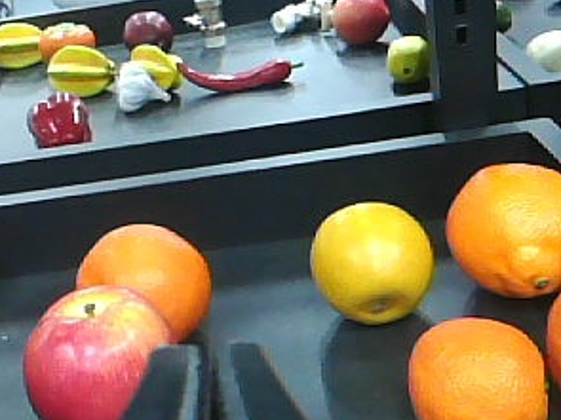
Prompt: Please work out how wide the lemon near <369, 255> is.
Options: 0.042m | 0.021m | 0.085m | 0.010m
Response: 0.085m

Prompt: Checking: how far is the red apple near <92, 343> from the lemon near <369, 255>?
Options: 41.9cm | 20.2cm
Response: 20.2cm

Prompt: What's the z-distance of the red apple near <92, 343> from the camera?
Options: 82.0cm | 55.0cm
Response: 55.0cm

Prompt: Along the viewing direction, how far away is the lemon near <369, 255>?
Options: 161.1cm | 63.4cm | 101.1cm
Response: 63.4cm

